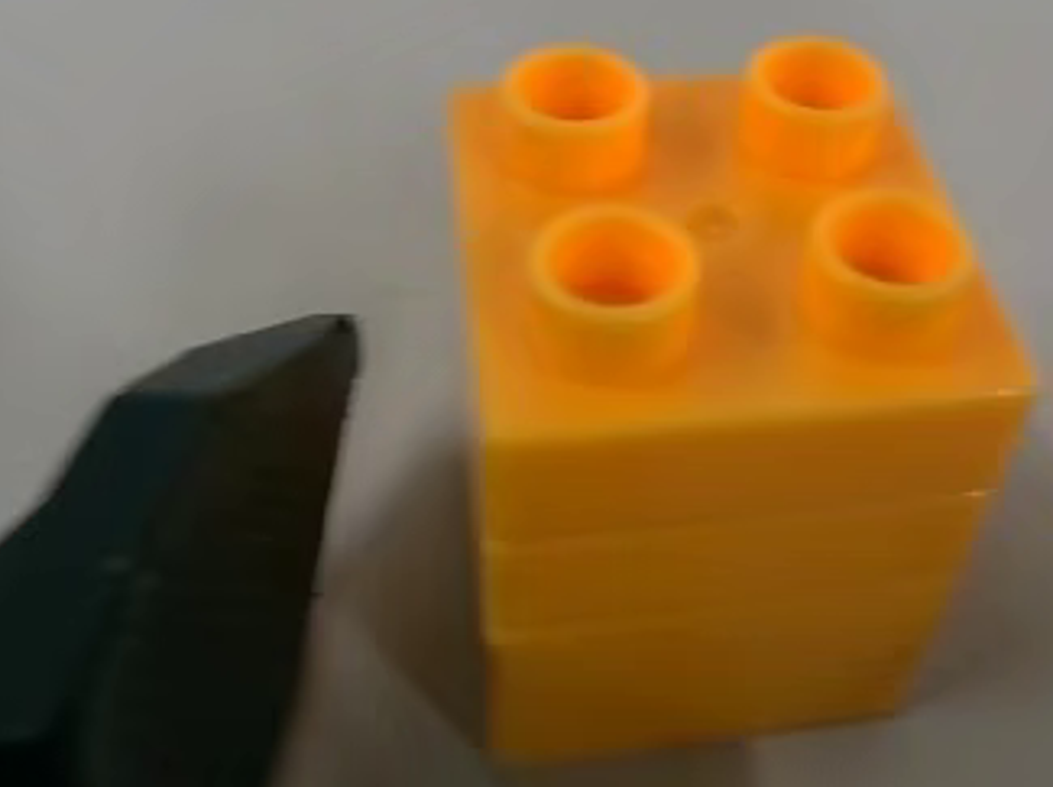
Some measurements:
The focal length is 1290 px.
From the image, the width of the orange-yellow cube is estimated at 34 mm.
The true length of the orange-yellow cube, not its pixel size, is 50 mm.
